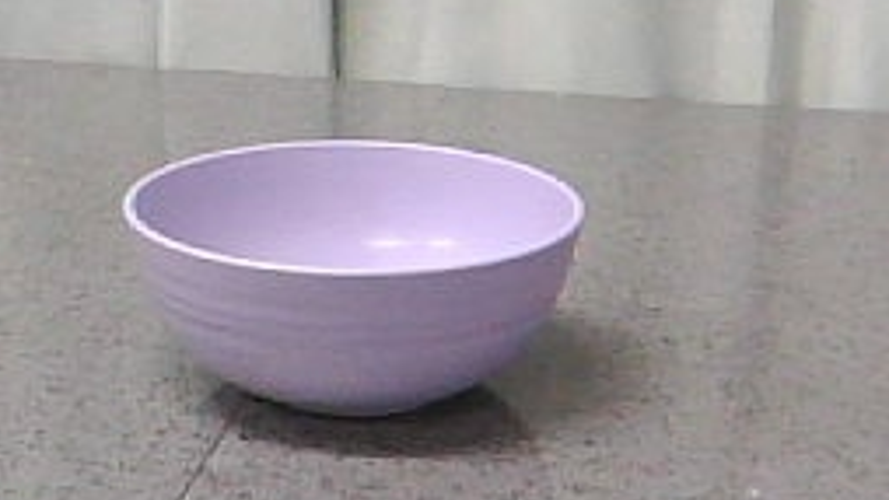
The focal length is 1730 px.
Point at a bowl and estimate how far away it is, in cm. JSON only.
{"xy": [351, 277], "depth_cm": 45.0}
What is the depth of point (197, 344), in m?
0.48
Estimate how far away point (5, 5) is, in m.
0.94
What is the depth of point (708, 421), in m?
0.52
